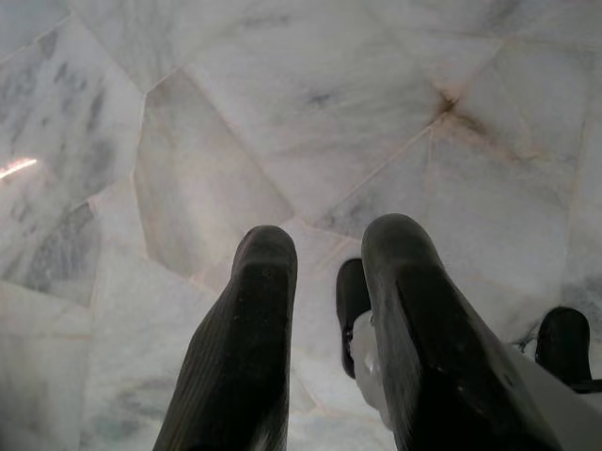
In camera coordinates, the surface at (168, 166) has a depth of 68.0 centimeters.
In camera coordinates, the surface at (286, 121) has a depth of 66.4 centimeters.
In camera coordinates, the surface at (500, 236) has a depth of 63.5 centimeters.
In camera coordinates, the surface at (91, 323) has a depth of 68.8 centimeters.
